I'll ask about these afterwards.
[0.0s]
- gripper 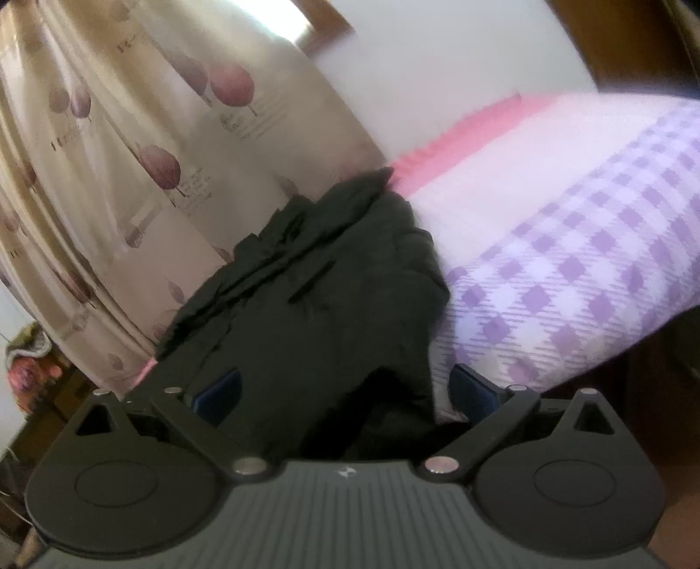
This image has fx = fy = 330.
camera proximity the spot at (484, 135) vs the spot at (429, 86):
The spot at (484, 135)
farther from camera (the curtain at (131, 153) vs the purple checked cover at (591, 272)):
The curtain
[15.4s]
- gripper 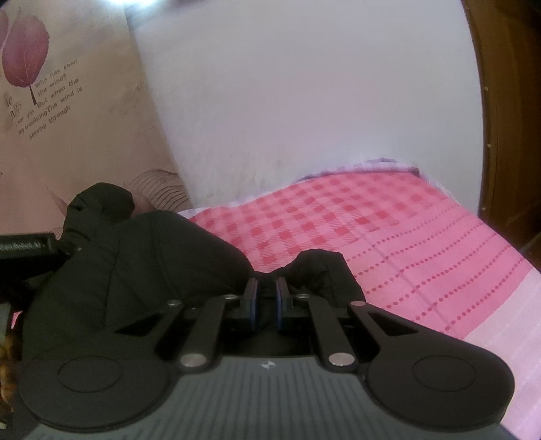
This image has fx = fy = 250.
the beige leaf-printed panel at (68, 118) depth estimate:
24 centimeters
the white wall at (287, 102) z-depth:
30 centimeters
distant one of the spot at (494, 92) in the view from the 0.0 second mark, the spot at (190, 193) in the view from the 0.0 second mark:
The spot at (190, 193) in the view from the 0.0 second mark
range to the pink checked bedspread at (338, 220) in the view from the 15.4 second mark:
26 centimeters
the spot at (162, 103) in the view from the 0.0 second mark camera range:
59 centimeters
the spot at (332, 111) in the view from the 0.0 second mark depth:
63 centimeters
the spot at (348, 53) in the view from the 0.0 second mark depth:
57 centimeters
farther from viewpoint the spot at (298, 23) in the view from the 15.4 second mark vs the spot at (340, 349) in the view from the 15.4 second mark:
The spot at (298, 23) in the view from the 15.4 second mark
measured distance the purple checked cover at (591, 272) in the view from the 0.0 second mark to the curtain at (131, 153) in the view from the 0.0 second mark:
92 centimeters
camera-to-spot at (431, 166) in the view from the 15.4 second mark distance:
37 centimeters
